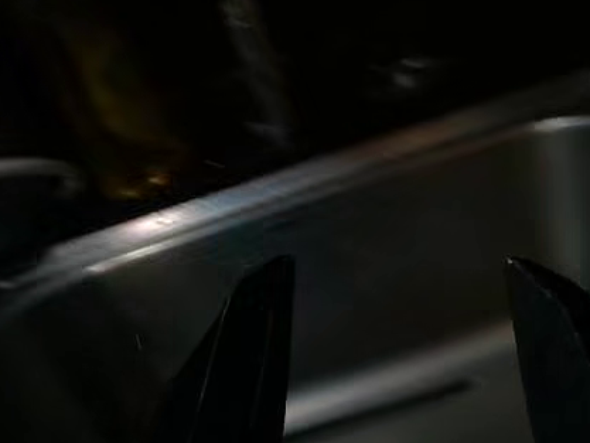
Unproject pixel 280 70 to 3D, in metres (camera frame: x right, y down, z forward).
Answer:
(-0.011, -0.118, 0.441)

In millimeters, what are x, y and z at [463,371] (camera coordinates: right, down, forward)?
(138, 122, 465)

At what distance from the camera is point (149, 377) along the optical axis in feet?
1.569

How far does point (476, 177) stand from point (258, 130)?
0.180m

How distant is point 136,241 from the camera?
1.460ft

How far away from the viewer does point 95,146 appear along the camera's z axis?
1.473 ft

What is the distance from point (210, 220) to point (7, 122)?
163mm

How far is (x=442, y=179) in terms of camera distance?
417mm

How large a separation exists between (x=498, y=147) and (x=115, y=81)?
0.937ft

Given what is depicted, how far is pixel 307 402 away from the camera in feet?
1.594

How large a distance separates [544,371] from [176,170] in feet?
1.377

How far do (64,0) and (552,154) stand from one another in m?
0.357

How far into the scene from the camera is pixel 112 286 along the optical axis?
446 millimetres

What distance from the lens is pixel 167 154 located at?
473 millimetres

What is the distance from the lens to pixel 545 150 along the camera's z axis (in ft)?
1.303

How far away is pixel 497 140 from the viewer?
403mm

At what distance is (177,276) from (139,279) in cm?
2.8

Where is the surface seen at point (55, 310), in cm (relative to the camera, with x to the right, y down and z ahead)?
(-17.2, 6.4, 43.9)
